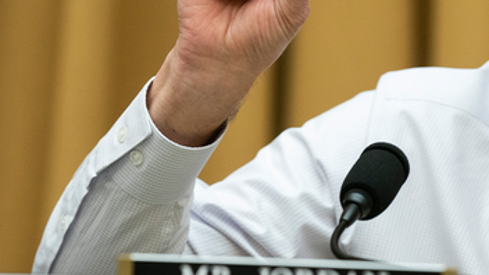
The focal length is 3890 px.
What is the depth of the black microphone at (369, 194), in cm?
246.7
